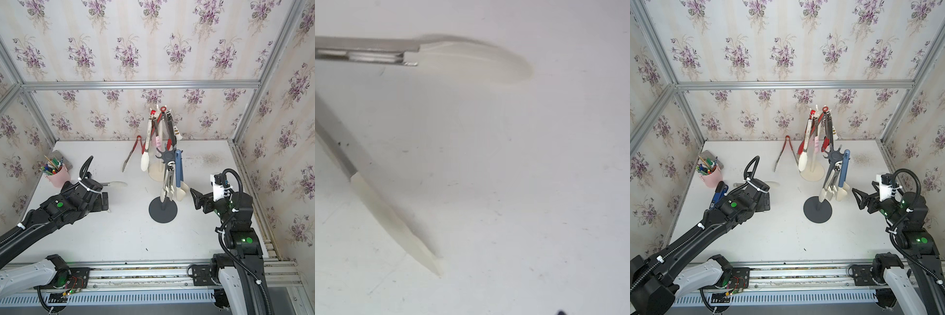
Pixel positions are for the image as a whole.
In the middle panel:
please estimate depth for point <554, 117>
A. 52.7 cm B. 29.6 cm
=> B. 29.6 cm
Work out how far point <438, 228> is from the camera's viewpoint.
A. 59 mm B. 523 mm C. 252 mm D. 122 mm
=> C. 252 mm
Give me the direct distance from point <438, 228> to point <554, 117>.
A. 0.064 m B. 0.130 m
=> B. 0.130 m
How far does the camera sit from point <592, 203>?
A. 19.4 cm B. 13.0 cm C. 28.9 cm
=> C. 28.9 cm
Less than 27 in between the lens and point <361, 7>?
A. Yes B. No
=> A. Yes
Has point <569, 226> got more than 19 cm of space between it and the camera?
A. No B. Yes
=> B. Yes
